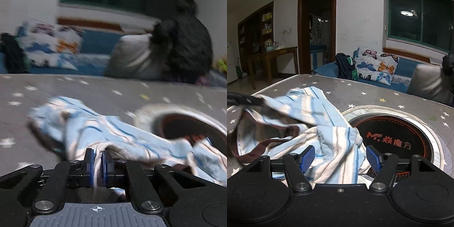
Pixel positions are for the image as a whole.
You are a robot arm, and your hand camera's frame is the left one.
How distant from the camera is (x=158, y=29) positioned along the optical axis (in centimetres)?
121.7

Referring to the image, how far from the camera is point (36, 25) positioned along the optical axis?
1.489m

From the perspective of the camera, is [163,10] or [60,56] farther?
[163,10]

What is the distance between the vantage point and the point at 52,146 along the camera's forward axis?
285 mm

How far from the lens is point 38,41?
1502 millimetres

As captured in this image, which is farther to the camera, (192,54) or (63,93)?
(192,54)

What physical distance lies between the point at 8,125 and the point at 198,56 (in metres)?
1.348

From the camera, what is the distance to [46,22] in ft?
5.583

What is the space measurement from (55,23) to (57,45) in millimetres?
390

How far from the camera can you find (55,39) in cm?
155.9

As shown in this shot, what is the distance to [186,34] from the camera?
1.207 meters

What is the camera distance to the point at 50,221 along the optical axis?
0.054 metres

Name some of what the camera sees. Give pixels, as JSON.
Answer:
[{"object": "garment", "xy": [98, 129]}]

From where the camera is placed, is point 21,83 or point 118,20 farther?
point 118,20

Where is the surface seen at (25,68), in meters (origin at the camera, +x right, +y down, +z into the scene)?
(-0.686, -0.359, 1.288)

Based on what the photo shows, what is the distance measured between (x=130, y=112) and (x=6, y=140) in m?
0.287

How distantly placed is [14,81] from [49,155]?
334mm

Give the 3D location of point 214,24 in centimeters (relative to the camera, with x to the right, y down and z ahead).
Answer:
(146.0, -123.8, 206.7)
